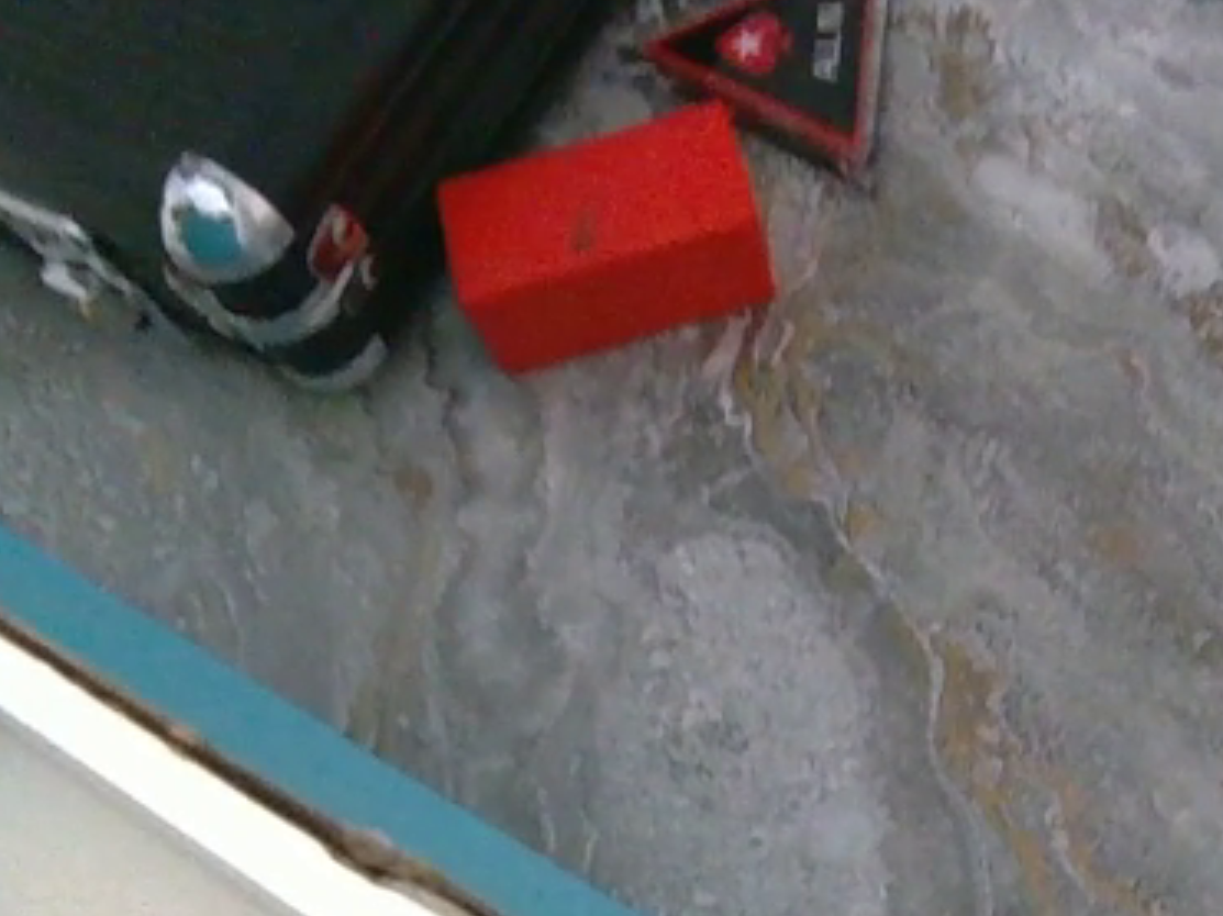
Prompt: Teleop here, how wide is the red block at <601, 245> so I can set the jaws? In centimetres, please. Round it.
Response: Maybe 4 centimetres.

